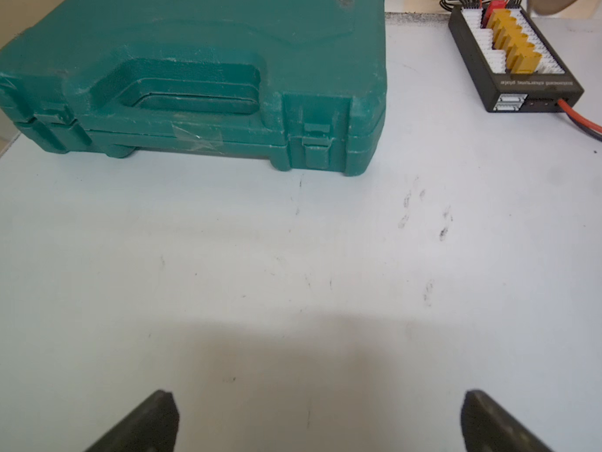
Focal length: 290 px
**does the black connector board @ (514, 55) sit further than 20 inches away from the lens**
no

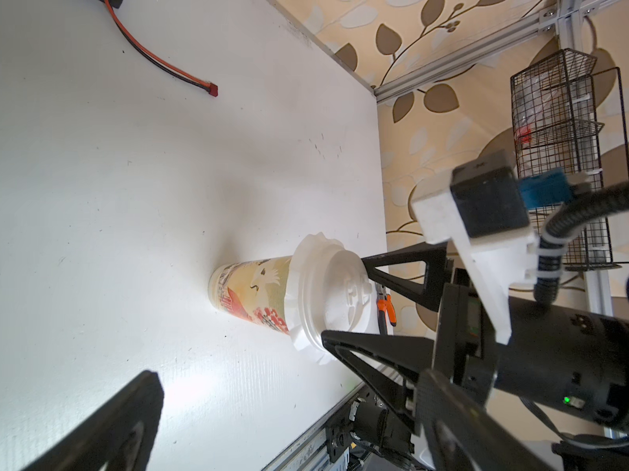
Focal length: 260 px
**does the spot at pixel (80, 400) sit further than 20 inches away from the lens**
no

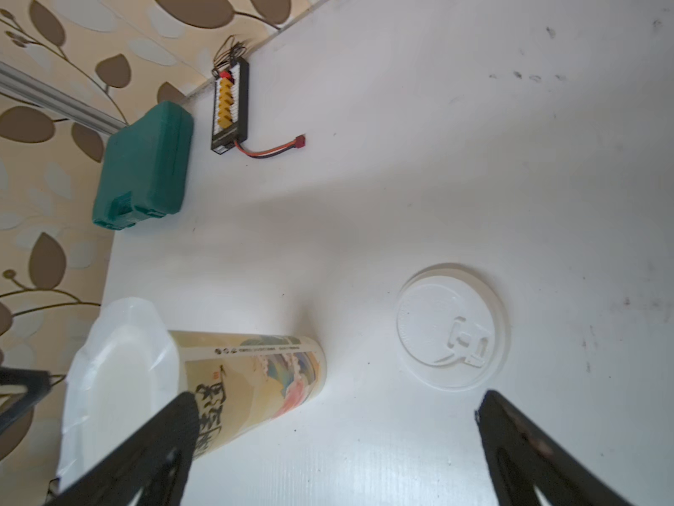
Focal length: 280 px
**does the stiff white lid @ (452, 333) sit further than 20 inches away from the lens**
no

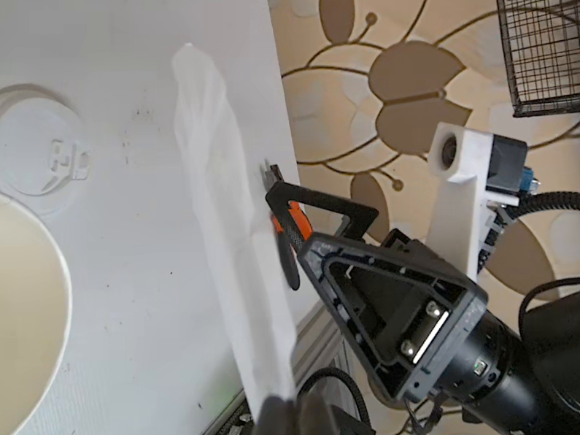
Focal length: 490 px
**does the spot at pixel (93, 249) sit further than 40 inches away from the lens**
no

